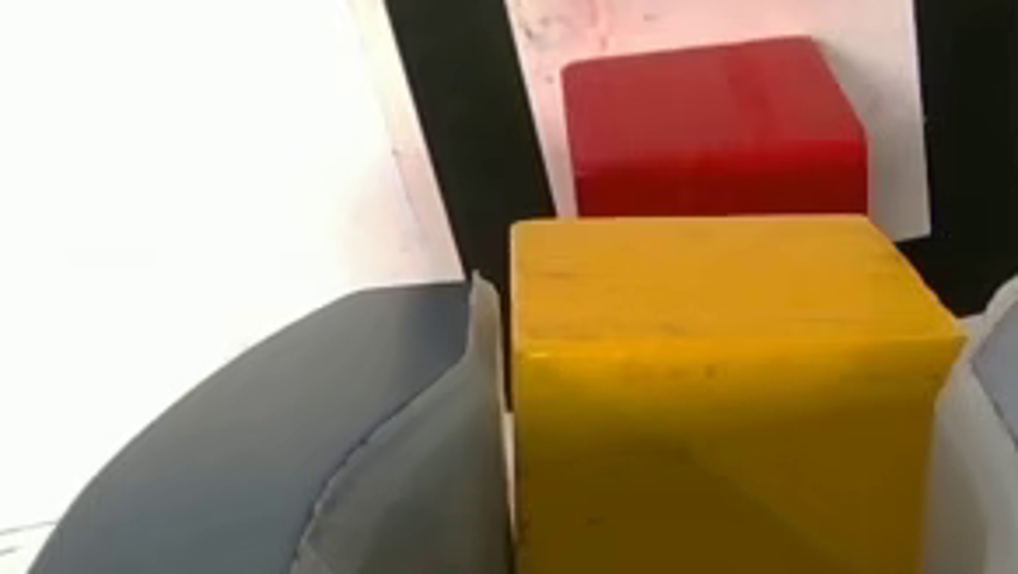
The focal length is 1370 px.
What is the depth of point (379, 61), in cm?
21.5
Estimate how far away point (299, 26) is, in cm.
21.1
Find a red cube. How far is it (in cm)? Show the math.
Position in the image: (701, 131)
Endpoints: (568, 131), (859, 125)
Apparent span = √((859 − 568)² + (131 − 125)²) = 291 px
Physical span ≈ 3.9 cm
Distance from the camera = focal length × physical span ÷ apparent span = 1370 × 3.9 ÷ 291 = 18.4 cm
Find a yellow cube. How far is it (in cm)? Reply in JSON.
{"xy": [725, 376], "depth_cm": 10.6}
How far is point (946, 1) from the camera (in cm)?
21.0
